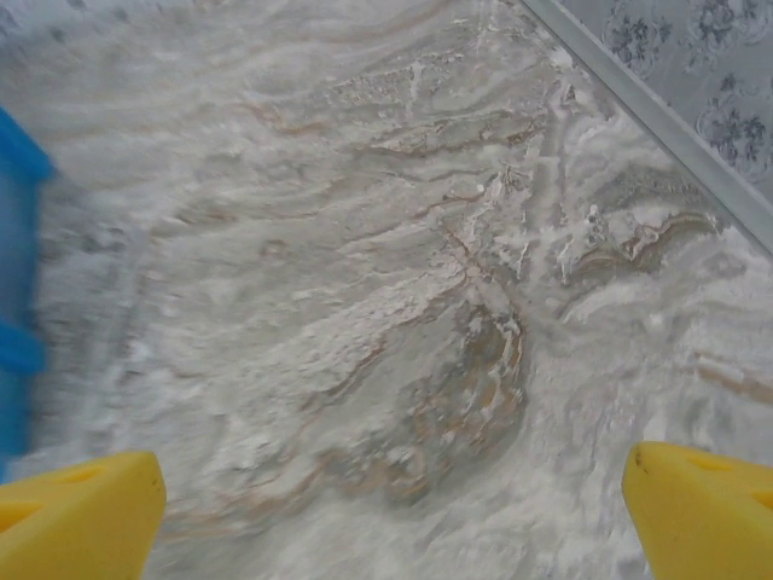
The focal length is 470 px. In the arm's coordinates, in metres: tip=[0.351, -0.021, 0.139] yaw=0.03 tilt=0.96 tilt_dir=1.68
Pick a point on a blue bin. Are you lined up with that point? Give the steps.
Blue bin: pixel (25, 166)
Where the gripper would land if lowered vertically: (424, 515)
Offset right in the picture ≈ -0.234 m
Offset up in the picture ≈ 0.196 m
Picture right, in the arm's axes = (cos(yaw), sin(yaw)) = (cos(0.03), sin(0.03)) = (1.000, 0.030)
Picture up, in the arm's axes = (-sin(yaw), cos(yaw)) = (-0.030, 1.000)
Move = offset right × picture right + offset up × picture up = -0.234 × (1.000, 0.030) + 0.196 × (-0.030, 1.000) = (-0.240, 0.189) m
Target = tip + move = (0.351, -0.021) + (-0.240, 0.189) = (0.111, 0.168) m
Length of the move = √((-0.240)² + 0.189²) = 0.305 m
Lined up (within 0.02 m)? 0.305 ≥ 0.02, so no
